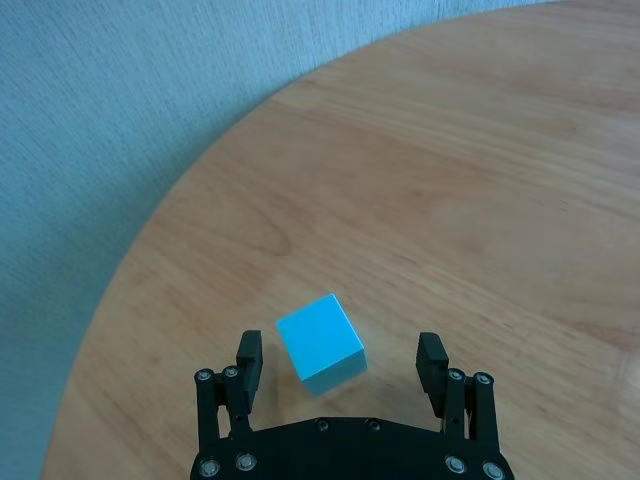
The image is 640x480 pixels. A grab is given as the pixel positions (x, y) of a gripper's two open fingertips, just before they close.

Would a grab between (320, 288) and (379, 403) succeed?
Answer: Yes

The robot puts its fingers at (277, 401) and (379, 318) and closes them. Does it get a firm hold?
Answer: Yes

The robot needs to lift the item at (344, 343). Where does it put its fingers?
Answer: [[277, 377], [373, 326]]

